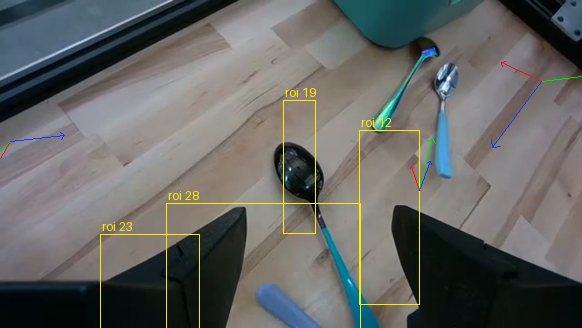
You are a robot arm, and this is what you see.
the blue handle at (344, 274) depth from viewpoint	258 millimeters
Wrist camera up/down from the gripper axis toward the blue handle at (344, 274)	down
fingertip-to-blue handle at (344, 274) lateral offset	right: 34 millimeters
